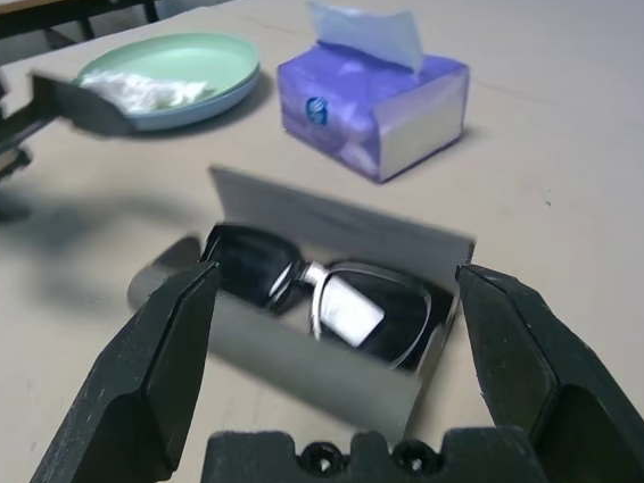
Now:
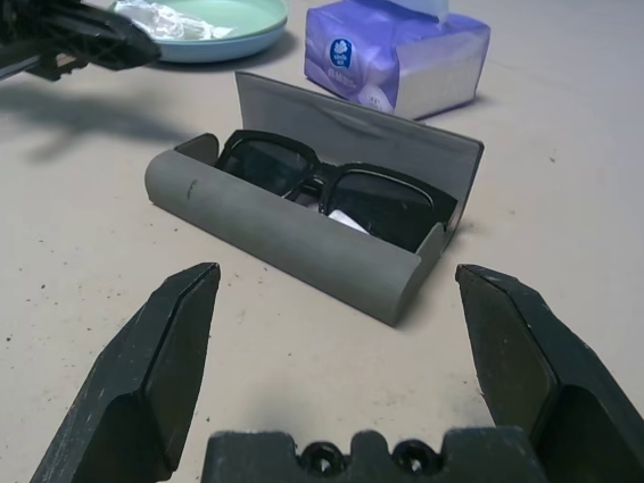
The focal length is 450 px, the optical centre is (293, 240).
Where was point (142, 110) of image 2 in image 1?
[121, 198]
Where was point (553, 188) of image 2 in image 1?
[553, 240]
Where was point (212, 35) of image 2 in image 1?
[184, 96]
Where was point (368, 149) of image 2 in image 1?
[354, 239]
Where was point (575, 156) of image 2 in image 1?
[572, 194]
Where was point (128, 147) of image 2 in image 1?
[109, 248]
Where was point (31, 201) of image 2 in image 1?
[15, 334]
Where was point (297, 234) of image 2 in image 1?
[289, 360]
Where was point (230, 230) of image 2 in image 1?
[220, 351]
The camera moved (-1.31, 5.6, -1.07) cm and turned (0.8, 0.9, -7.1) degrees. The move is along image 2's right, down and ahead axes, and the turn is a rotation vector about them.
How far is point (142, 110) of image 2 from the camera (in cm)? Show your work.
Same point in image 1: (121, 198)
Lens distortion: small
Without the rotation = (121, 198) rotated by (-0.8, -0.9, 7.1) degrees = (119, 183)
Parallax in y = 183 - 110 = 73 px
Pixels from centre = 183 - 240 = -57 px
Depth = (focal length × move down - pixels from centre × move ahead) / parallax = (450 × 5.6 - (-57) × (-1.07)) / 73 = (2520 - 60.99) / 73 = 2459.01 / 73 = 33.7 cm
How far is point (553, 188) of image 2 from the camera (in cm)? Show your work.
Same point in image 1: (553, 240)
Lens distortion: small
Without the rotation = (553, 240) rotated by (-0.8, -0.9, 7.1) degrees = (541, 278)
Parallax in y = 278 - 188 = 90 px
Pixels from centre = 278 - 240 = 38 px
Depth = (focal length × move down - pixels from centre × move ahead) / parallax = (450 × 5.6 - 38 × (-1.07)) / 90 = (2520 - (-40.66)) / 90 = 2560.66 / 90 = 28.5 cm
